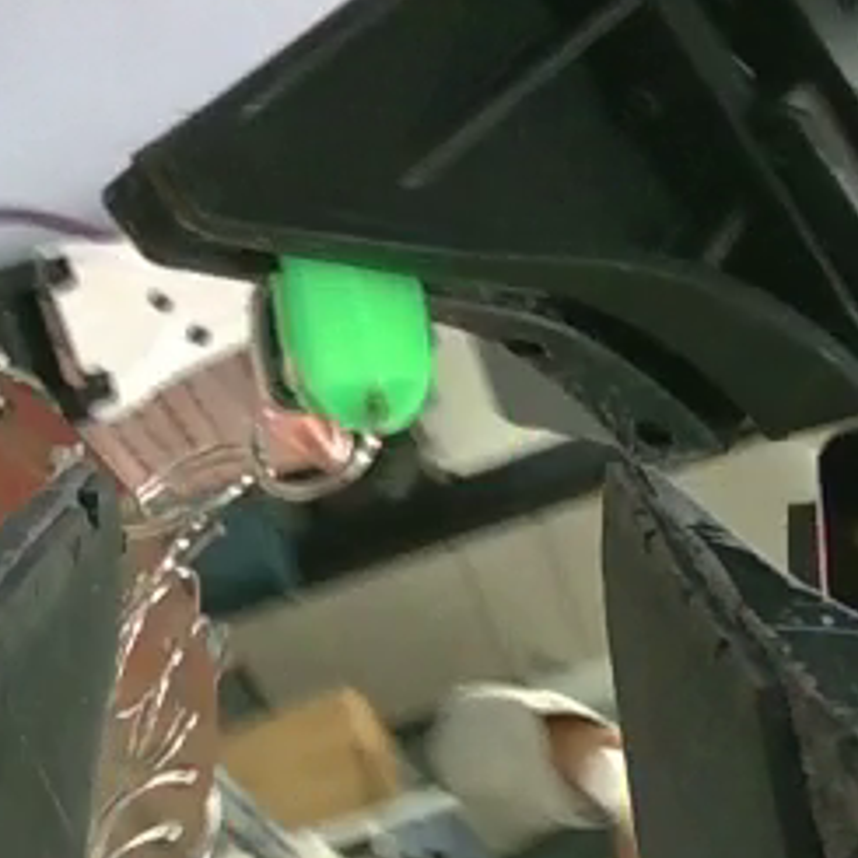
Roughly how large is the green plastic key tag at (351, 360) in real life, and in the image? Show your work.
Physical span ≈ 2.1 cm
Endpoints: (351, 267), (351, 429)
Span in the image = 429 − 267 = 162 px
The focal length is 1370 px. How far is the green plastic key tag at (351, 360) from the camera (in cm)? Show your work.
Depth = focal length × physical span ÷ span in the image = 1370 × 2.1 ÷ 162 = 17.8 cm
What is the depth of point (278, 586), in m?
3.913
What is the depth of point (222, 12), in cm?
82.4
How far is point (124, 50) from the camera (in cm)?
83.0
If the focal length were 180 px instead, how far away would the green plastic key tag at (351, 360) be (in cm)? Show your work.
Depth = focal length × physical span ÷ span in the image = 180 × 2.1 ÷ 162 = 2.3 cm
